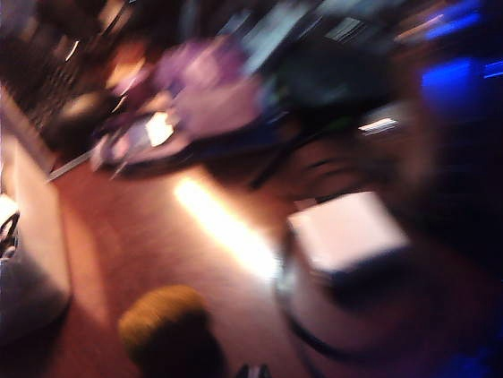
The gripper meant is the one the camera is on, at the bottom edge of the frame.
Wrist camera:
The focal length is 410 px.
What advance is still needed to bring the fingertips level with the kiwi @ (161,321)? Reply in plain English.
The kiwi @ (161,321) lies ahead of the gripper tips, along the gripper axis, by 15.7cm.
Would you say the kiwi @ (161,321) is left or right of the gripper? Reply in plain English.
To grasp the kiwi @ (161,321), the jaws have to slide left.
